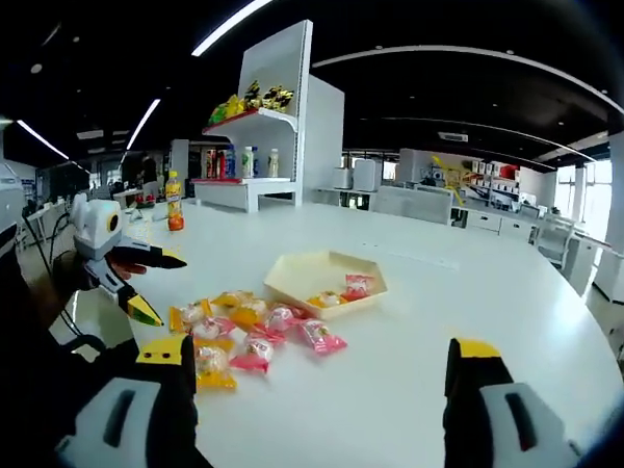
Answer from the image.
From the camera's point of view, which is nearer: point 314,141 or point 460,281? point 460,281
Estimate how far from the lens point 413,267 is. roughly 0.478 m
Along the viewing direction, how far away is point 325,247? roughly 0.610 m
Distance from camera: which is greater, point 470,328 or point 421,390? point 470,328
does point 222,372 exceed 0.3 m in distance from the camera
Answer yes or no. no
